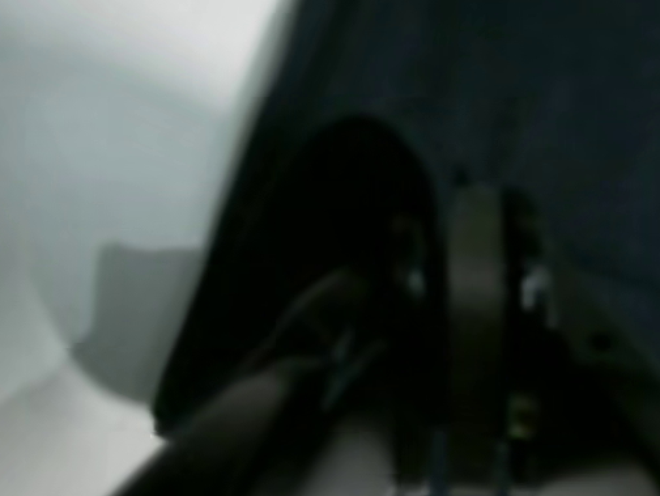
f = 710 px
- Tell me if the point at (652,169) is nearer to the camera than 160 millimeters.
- no
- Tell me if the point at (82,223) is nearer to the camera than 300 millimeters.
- yes
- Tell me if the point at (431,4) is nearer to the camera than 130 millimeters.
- no
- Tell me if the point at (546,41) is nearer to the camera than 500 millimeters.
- yes
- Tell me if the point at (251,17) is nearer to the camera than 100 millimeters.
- no
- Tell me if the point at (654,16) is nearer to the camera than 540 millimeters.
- yes
